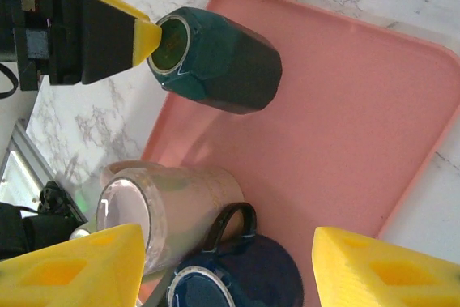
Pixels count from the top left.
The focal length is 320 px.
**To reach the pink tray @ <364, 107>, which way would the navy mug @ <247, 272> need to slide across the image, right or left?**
Right.

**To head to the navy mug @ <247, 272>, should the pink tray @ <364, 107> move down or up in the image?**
Down.

